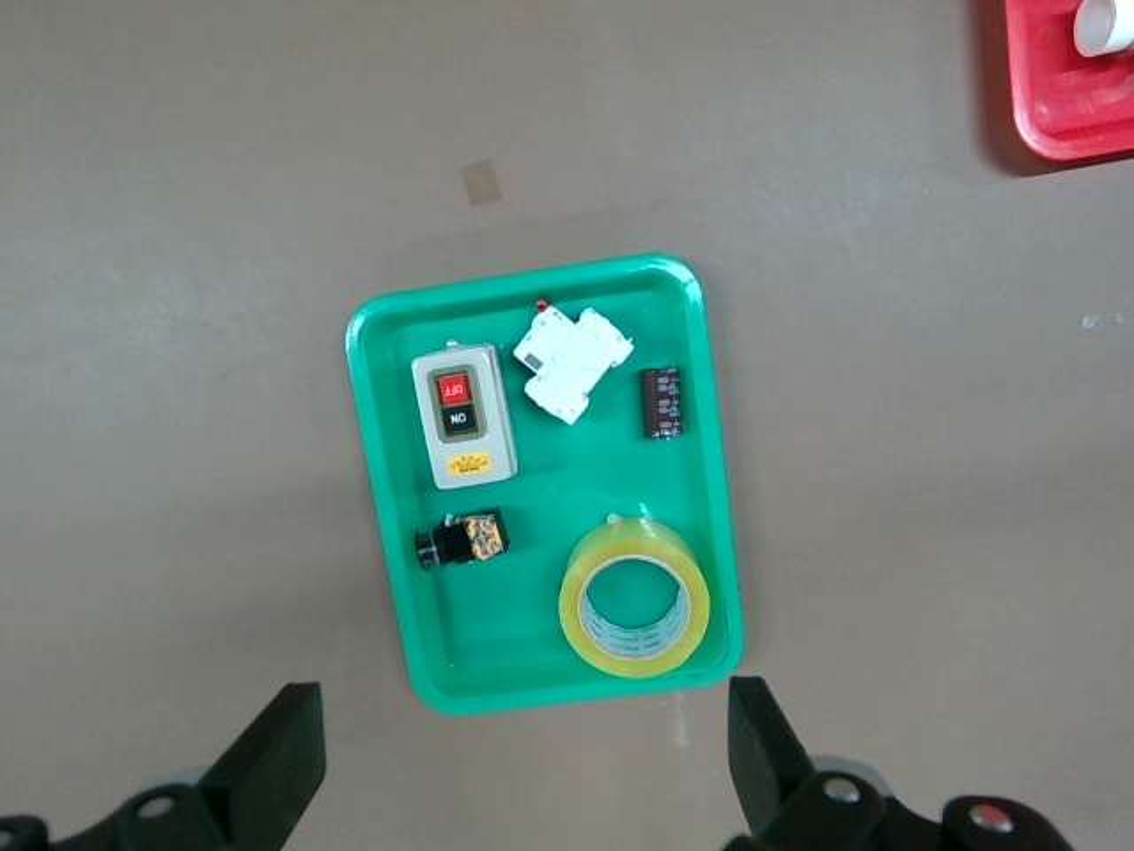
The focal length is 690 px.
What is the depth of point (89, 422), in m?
0.55
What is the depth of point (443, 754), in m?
0.58
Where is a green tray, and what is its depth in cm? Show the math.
Position in the image: (486, 646)
Edges: (517, 276), (578, 699)
Size in the image = √((578 - 517)² + (699 - 276)²) = 427 px
Real size ≈ 33.1 cm
Depth = focal length × real size / size in the image = 690 × 33.1 / 427 = 53.5 cm
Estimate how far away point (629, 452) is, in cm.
53.7
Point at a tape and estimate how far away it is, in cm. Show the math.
Position in the image: (624, 651)
Edges: (635, 518), (635, 676)
Size in the image = 676 - 518 = 158 px
Real size ≈ 11.8 cm
Depth = focal length × real size / size in the image = 690 × 11.8 / 158 = 51.5 cm
